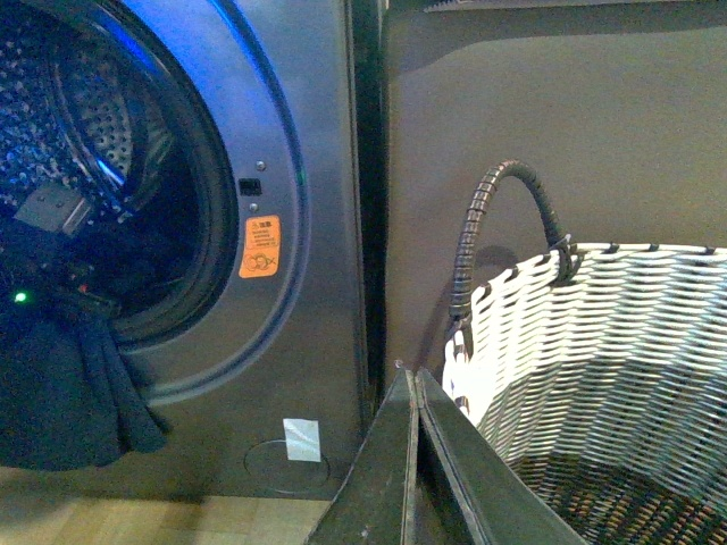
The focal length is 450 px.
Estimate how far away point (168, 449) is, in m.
0.582
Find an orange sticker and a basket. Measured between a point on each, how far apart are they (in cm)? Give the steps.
Orange sticker: pixel (261, 256), depth ≈ 42.0 cm
Basket: pixel (586, 358), depth ≈ 43.3 cm
Difference across the image ≈ 32.4 cm
Depth difference = 43.3 - 42.0 = 1.3 cm
Total distance = √(difference across the image² + depth difference²) = √(32.4² + 1.3²) = 32.4 cm
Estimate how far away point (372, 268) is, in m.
0.443
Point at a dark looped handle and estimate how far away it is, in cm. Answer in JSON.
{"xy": [460, 305], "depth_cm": 26.2}
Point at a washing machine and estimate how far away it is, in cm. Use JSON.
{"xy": [198, 118], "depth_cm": 36.1}
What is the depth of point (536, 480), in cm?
53.2
